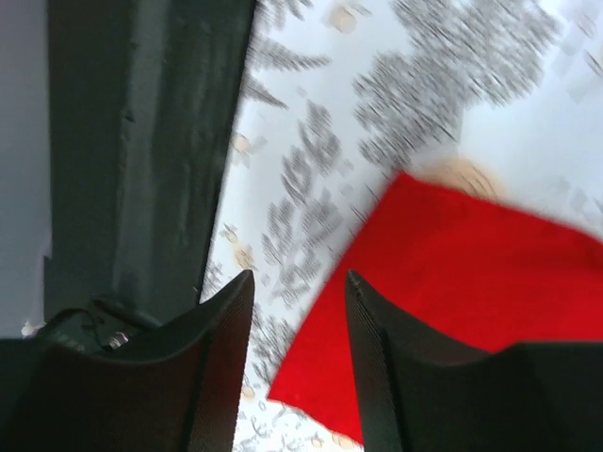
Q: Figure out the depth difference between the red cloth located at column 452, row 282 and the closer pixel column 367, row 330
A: Close to 7.0 cm.
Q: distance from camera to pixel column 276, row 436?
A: It's about 24.8 cm away.
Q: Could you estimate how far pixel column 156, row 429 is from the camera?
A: Around 6.1 cm.
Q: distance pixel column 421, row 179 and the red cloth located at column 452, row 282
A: 5.1 cm
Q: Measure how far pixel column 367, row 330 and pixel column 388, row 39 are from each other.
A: 11.6 cm or so.
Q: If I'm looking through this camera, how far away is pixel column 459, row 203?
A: Approximately 16.0 cm.
